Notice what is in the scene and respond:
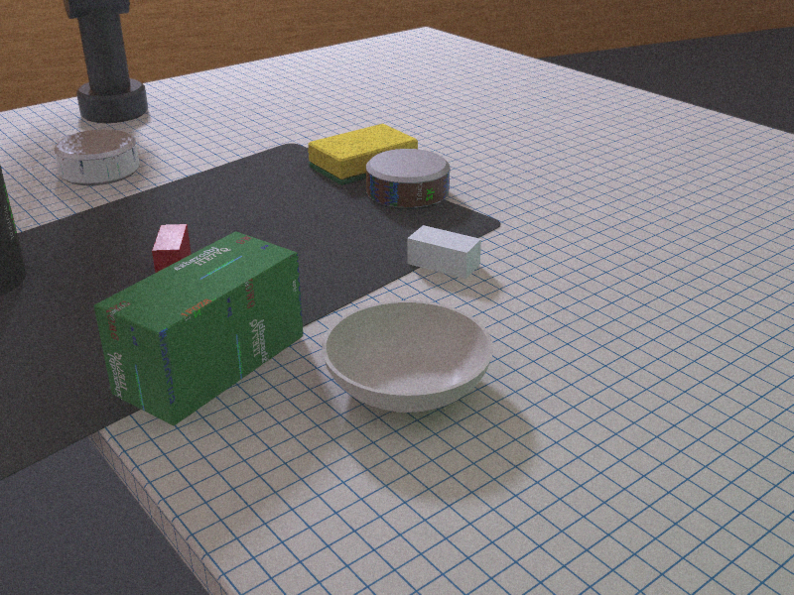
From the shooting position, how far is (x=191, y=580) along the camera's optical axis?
1476 millimetres

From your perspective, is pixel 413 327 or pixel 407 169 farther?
pixel 407 169

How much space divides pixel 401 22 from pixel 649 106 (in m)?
2.874

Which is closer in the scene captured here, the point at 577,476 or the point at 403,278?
the point at 577,476

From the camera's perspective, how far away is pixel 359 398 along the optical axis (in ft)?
1.902

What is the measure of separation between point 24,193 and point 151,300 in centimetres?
41.9

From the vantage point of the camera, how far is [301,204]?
35.12 inches

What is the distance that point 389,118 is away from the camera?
1.119 metres

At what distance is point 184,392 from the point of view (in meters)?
0.586

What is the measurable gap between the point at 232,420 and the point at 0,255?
277mm

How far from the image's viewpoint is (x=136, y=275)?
76.7cm

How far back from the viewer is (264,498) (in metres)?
0.531

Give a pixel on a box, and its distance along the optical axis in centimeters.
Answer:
[200, 325], 58.0 centimeters

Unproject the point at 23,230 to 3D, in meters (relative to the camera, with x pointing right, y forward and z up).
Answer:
(-0.357, 0.845, 0.064)

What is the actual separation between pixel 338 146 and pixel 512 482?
511 millimetres

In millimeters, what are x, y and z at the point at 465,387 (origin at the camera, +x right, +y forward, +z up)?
(45, 576, -58)

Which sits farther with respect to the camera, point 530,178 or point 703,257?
point 530,178

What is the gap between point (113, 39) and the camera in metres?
1.076

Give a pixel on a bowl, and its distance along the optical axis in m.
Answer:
[407,354], 0.655 m
